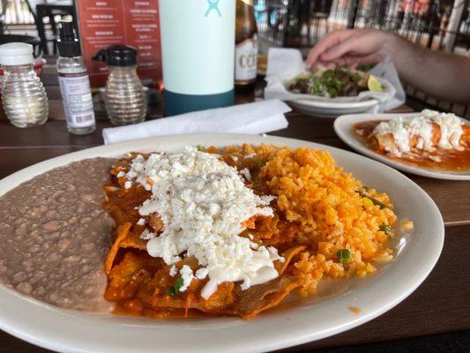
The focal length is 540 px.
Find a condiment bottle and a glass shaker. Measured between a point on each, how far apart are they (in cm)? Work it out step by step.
Condiment bottle: at (74, 82), depth ≈ 54.9 cm
Glass shaker: at (123, 86), depth ≈ 59.3 cm
Difference across the image ≈ 4.1 cm
Depth difference = 59.3 − 54.9 = 4.4 cm
Distance = √(difference across the image² + depth difference²) = √(4.1² + 4.4²) = 6.0 cm
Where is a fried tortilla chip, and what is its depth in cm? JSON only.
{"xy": [263, 296], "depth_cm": 37.0}
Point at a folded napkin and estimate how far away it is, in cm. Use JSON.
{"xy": [209, 123], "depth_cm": 59.3}
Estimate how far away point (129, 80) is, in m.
0.594
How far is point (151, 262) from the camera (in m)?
0.402
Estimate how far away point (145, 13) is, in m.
0.705
